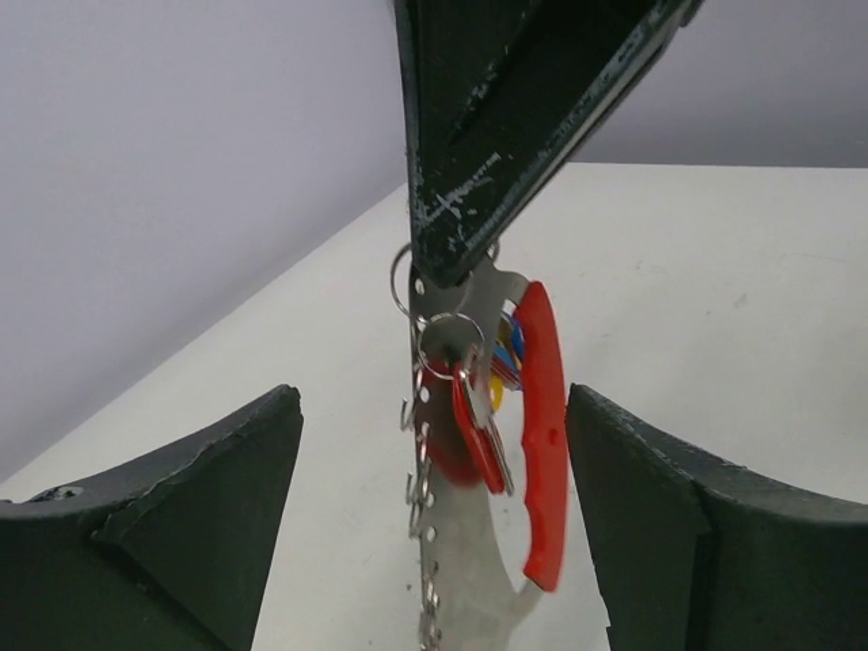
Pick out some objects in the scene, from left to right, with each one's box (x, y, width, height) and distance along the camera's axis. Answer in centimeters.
1. red curved handle: [453, 365, 53, 129], 15.0 cm
2. blue key: [491, 344, 30, 47], 15.9 cm
3. blue key: [507, 315, 18, 47], 15.8 cm
4. red curved handle: [514, 282, 54, 309], 16.4 cm

